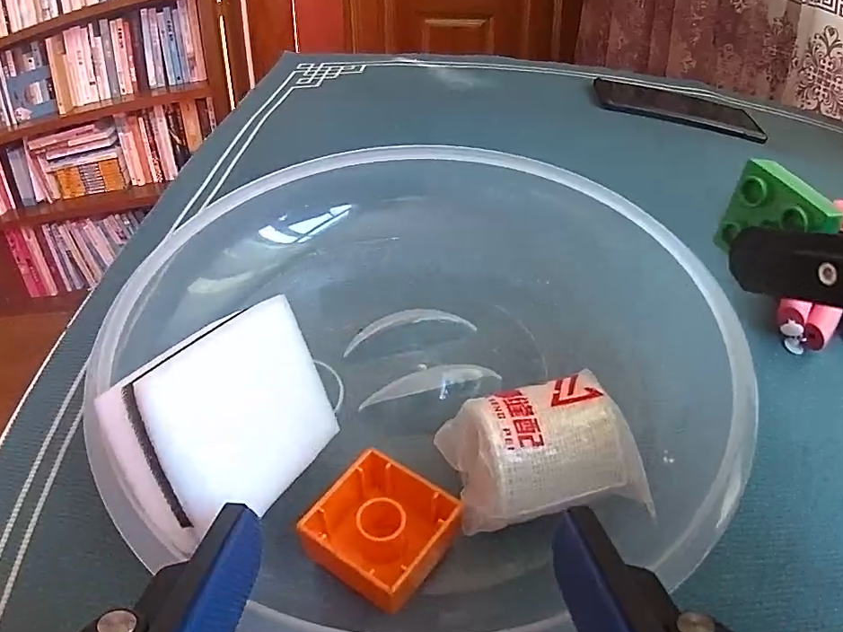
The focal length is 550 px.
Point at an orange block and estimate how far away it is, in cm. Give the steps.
Location: (383, 527)
Edge pixels: (329, 489), (435, 566)
Size in pixels = √((435 - 329)² + (566 - 489)²) = 131 px
Actual size ≈ 3.4 cm
Distance from the camera = focal length × actual size / size in pixels = 550 × 3.4 / 131 = 14.3 cm
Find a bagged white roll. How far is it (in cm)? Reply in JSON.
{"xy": [553, 446], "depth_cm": 13.3}
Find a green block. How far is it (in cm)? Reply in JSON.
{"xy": [768, 195], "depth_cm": 12.7}
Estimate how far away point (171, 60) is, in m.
1.026
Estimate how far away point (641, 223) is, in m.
0.196
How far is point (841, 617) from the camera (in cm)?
12.7
